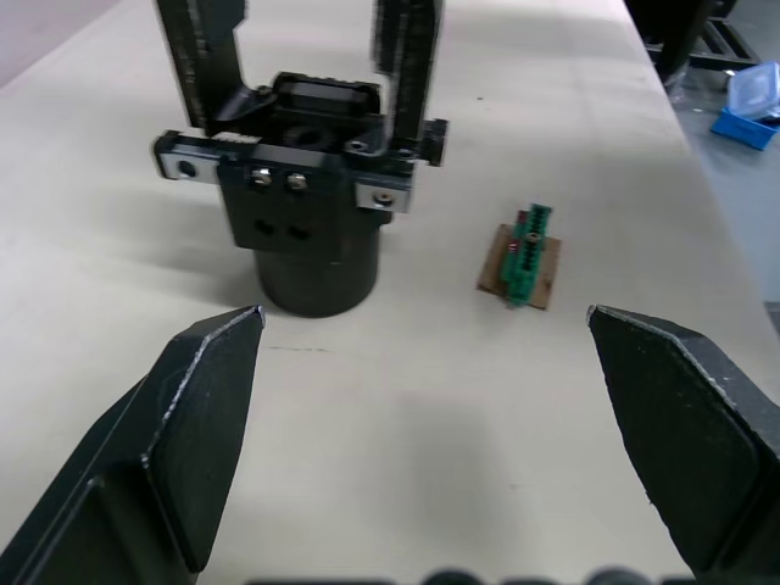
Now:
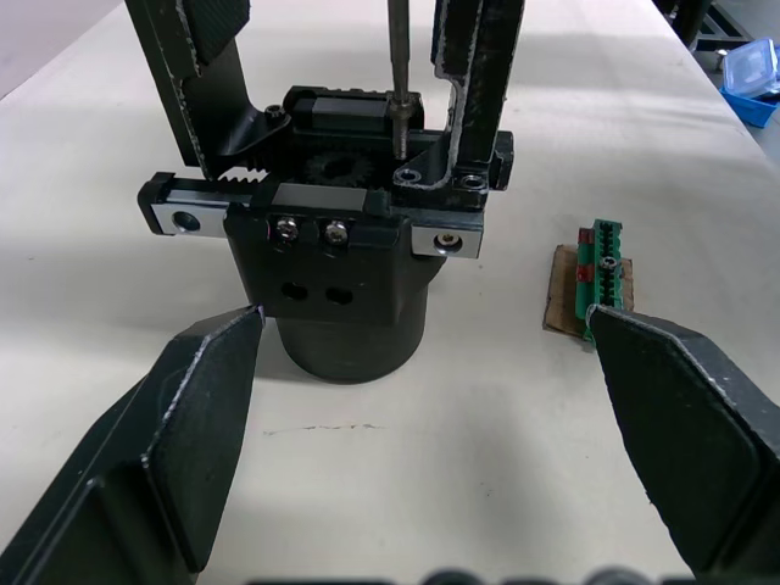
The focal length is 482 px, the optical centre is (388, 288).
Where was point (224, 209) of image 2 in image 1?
[217, 160]
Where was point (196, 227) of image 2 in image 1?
[194, 174]
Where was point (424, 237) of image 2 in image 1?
[366, 193]
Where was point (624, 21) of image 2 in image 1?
[602, 36]
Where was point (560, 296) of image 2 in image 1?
[494, 264]
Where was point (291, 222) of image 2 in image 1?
[264, 171]
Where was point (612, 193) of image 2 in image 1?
[558, 185]
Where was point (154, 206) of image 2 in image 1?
[162, 155]
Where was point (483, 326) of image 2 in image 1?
[427, 282]
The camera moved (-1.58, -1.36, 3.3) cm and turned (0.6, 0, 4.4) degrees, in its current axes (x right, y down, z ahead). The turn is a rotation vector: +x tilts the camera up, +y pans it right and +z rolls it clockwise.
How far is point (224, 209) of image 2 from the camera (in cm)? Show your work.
In image 1: (217, 160)
Lens distortion: small
Without the rotation = (217, 160) rotated by (-0.6, 0, -4.4) degrees = (208, 179)
Parallax in y = 179 - 209 = -30 px
Pixels from centre = 179 - 288 = -109 px
Depth = (focal length * move down - pixels from centre * move ahead) / parallax = (482 * (-1.36) - (-109) * 3.3) / (-30) = (-655.52 - (-359.7)) / (-30) = -295.82 / (-30) = 9.9 cm
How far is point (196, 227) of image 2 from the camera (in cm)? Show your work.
In image 1: (194, 174)
Lens distortion: small
Without the rotation = (194, 174) rotated by (-0.6, 0, -4.4) degrees = (186, 194)
Parallax in y = 194 - 227 = -33 px
Pixels from centre = 194 - 288 = -94 px
Depth = (focal length * move down - pixels from centre * move ahead) / parallax = (482 * (-1.36) - (-94) * 3.3) / (-33) = (-655.52 - (-310.2)) / (-33) = -345.32 / (-33) = 10.5 cm
